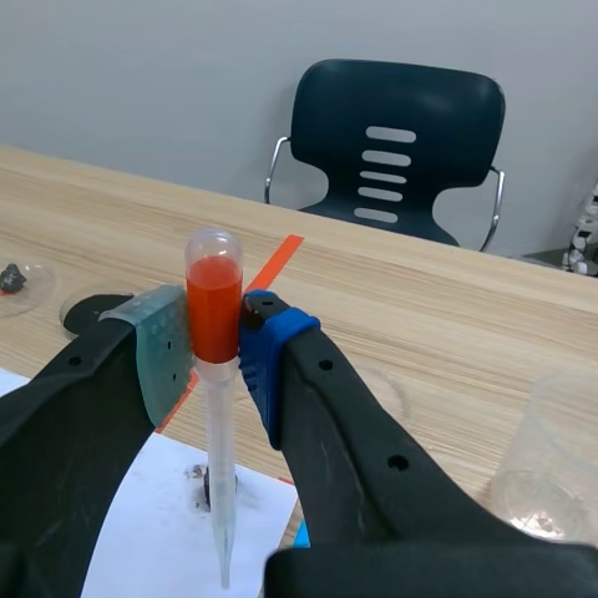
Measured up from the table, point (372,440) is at 10.2 inches.
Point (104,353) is 10.1 inches above the table.
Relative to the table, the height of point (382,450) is 10.2 inches.
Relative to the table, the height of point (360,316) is 0.0 inches.
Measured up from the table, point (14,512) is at 10.0 inches.
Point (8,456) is 10.3 inches above the table.
